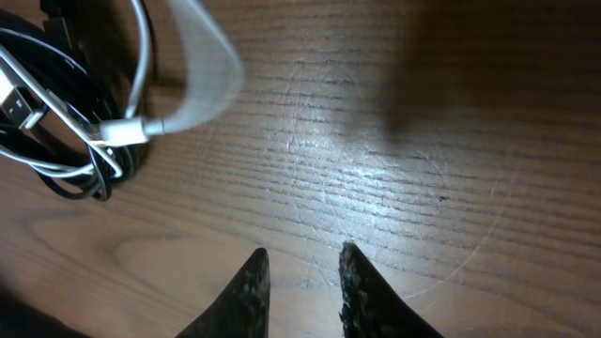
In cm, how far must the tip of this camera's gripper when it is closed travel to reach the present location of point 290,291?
8.6

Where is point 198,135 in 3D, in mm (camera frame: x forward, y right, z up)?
(142, -46, 15)

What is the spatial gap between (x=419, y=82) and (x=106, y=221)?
21.2 cm

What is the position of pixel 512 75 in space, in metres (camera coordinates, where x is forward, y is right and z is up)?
(0.089, 0.063, 0.027)

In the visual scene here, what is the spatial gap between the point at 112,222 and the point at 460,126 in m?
0.215

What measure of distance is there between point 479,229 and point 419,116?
0.167 ft

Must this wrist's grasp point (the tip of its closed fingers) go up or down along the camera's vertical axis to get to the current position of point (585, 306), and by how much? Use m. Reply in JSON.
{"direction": "down", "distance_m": 0.018}

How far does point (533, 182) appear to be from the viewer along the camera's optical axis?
3.97 inches

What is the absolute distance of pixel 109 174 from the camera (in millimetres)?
163

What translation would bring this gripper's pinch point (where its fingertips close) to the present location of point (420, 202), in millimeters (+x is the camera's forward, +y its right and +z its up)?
(24, 48, 21)

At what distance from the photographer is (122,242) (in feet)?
0.699

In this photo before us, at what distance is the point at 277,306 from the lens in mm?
184

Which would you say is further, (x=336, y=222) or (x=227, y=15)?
(x=336, y=222)

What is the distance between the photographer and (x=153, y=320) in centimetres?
25.6

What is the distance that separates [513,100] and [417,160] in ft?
0.112

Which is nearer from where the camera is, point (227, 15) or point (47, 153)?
point (227, 15)

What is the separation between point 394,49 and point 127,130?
0.363 feet

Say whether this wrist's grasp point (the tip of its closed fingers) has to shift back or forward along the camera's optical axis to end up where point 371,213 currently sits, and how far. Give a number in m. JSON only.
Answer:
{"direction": "forward", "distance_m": 0.035}

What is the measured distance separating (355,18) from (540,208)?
9.0cm

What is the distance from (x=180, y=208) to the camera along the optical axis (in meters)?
0.172

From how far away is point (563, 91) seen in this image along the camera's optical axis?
0.087 m

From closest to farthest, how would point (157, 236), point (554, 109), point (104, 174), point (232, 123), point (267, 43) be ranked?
point (554, 109) < point (267, 43) < point (232, 123) < point (104, 174) < point (157, 236)

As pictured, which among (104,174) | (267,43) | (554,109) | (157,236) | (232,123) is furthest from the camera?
(157,236)

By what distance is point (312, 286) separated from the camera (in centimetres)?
16.5

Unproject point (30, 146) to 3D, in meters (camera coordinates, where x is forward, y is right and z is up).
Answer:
(0.159, -0.140, 0.011)

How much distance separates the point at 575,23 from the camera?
79mm

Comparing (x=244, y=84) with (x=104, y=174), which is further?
(x=104, y=174)
